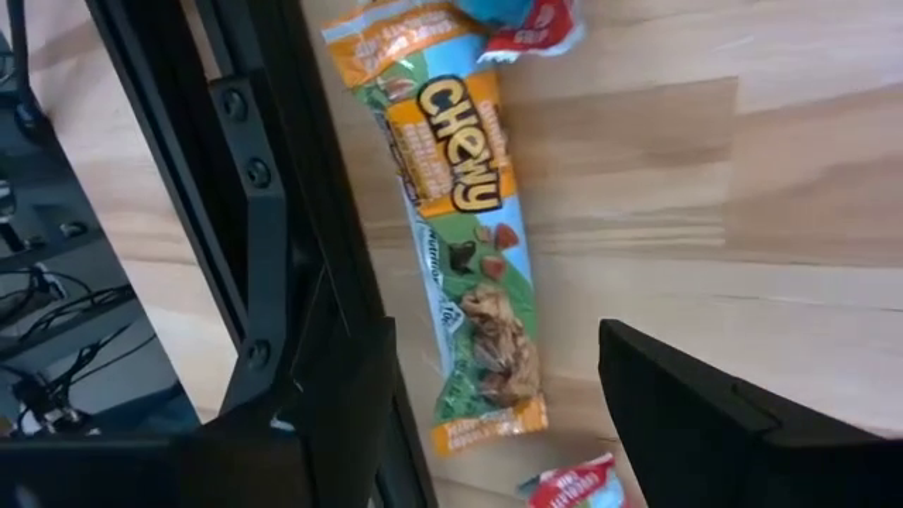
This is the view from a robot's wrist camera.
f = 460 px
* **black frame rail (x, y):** <268, 212>
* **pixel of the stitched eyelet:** not visible
